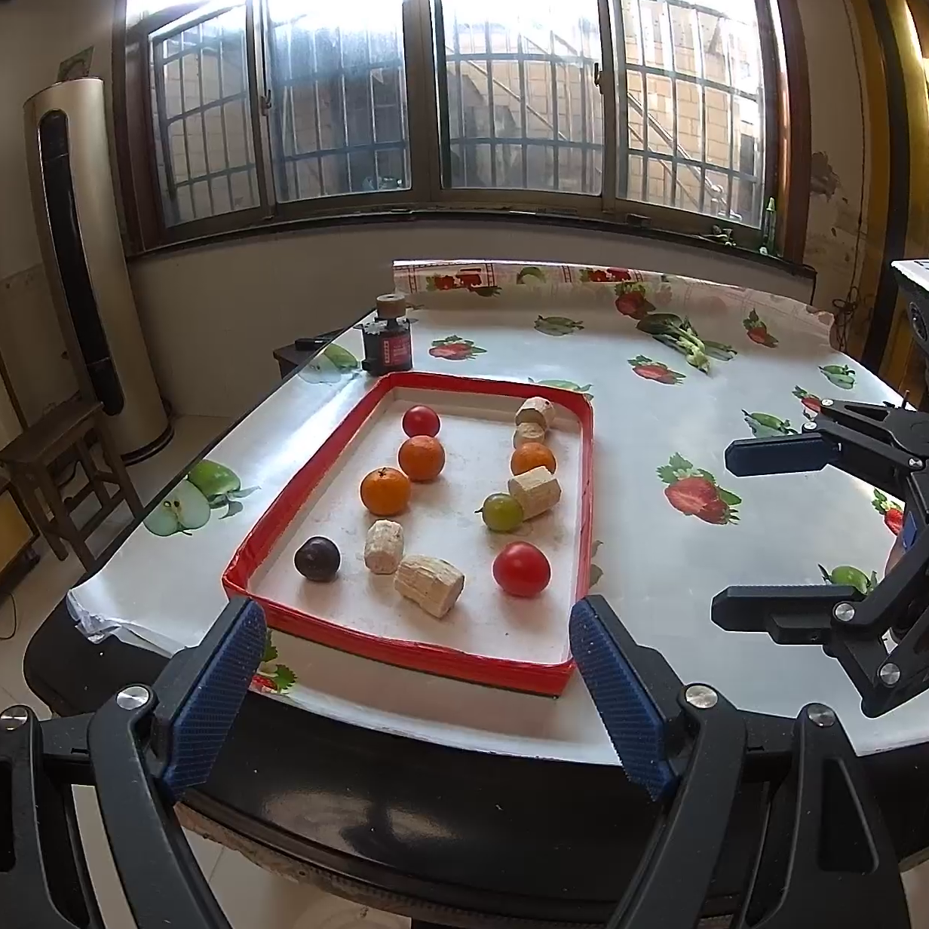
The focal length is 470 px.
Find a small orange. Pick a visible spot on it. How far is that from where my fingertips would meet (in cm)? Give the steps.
Where the fingertips would meet: at (414, 597), depth ≈ 13.1 cm
Small orange: at (383, 490), depth ≈ 32.1 cm
Ahead = object depth − fingertip depth = 32.1 − 13.1 = 19.0 cm
Right of the fingertips ≈ -2.2 cm
Down from the fingertips ≈ -2.5 cm
Distance = √(ahead² + right² + down²) = √(19.0² + (-2.2)² + (-2.5)²) = 19.3 cm
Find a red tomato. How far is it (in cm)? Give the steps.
Pixel: (521, 568)
Opposite edges: (506, 590), (538, 550)
Span in the image = √((538 − 506)² + (590 − 550)²) = 51 px
Actual span ≈ 3.0 cm
Distance = focal length × actual span / span in the image = 470 × 3.0 / 51 = 27.6 cm
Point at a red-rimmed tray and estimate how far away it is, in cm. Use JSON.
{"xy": [500, 640], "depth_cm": 24.4}
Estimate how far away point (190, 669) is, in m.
0.081
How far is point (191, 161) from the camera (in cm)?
158.0
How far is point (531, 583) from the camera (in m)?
0.255
